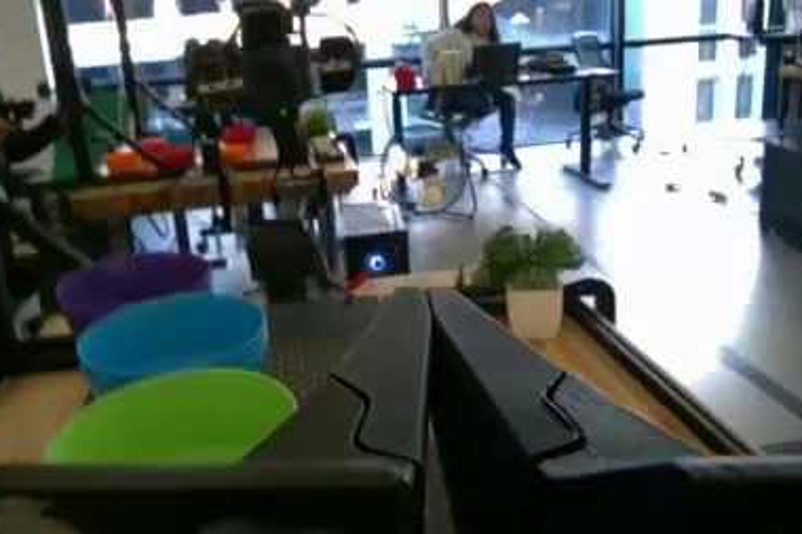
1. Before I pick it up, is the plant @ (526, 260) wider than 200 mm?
No
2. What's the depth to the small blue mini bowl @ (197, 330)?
49.8 cm
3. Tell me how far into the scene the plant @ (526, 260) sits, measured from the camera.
80.9 cm
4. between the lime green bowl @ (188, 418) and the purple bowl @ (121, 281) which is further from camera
The purple bowl
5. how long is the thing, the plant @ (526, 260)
11.6 cm
